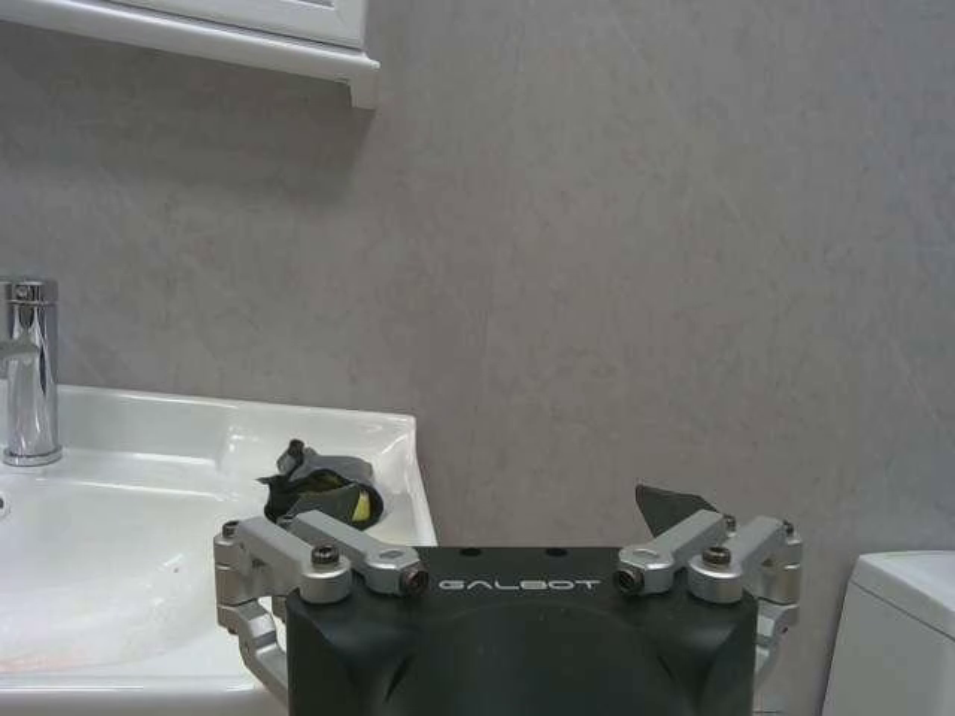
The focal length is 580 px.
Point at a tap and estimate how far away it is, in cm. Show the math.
Location: (27, 339)
Endpoints: (28, 277), (31, 465)
Apparent size = sqrt((31 - 28)^2 + (465 - 277)^2) = 188 px
Physical size ≈ 19.5 cm
Distance from the camera = focal length * physical size / apparent size = 580 * 19.5 / 188 = 60.2 cm
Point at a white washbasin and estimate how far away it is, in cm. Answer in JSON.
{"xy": [108, 597], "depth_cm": 54.4}
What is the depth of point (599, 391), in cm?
78.6
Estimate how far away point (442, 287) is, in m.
0.735
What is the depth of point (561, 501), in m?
0.795
